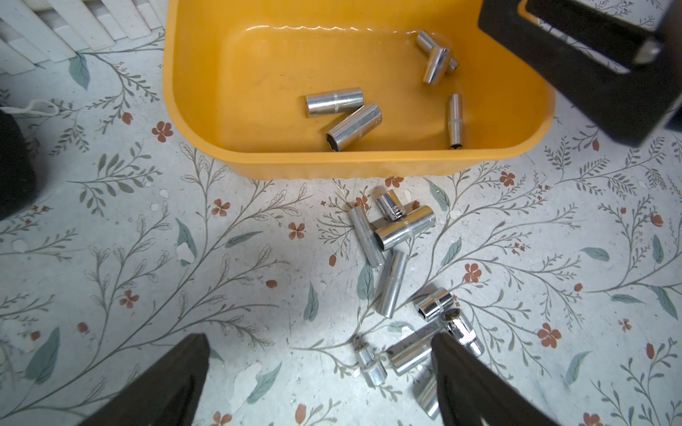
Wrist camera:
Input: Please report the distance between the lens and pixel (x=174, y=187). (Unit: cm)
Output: I'd estimate 19.0 centimetres.
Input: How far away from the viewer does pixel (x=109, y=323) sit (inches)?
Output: Close to 6.6 inches.
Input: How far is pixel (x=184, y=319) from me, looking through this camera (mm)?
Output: 172 millimetres.
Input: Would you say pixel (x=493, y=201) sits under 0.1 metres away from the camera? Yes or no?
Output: no
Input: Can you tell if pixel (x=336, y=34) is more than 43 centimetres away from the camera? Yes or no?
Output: no
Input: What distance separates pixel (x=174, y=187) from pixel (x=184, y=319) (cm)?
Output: It's about 9.4 centimetres.
